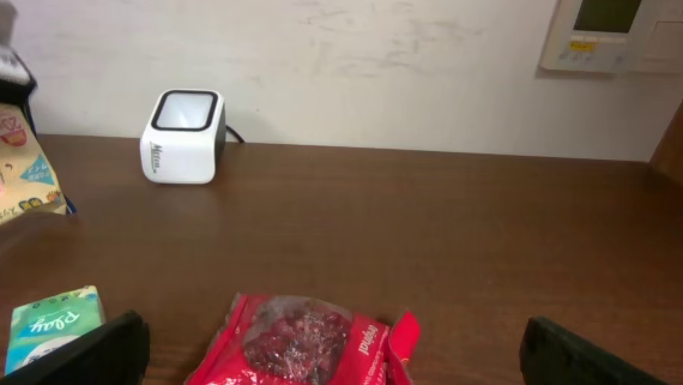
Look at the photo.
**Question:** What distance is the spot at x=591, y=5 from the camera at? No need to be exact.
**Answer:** In camera coordinates, the spot at x=591, y=5 has a depth of 52 cm.

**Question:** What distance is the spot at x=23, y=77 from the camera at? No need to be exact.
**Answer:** In camera coordinates, the spot at x=23, y=77 has a depth of 27 cm.

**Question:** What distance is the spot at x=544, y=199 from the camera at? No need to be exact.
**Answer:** In camera coordinates, the spot at x=544, y=199 has a depth of 52 cm.

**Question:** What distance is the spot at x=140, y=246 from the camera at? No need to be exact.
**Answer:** In camera coordinates, the spot at x=140, y=246 has a depth of 38 cm.

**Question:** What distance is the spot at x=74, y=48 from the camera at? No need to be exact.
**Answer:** In camera coordinates, the spot at x=74, y=48 has a depth of 55 cm.

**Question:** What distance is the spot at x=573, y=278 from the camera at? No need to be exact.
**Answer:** In camera coordinates, the spot at x=573, y=278 has a depth of 38 cm.

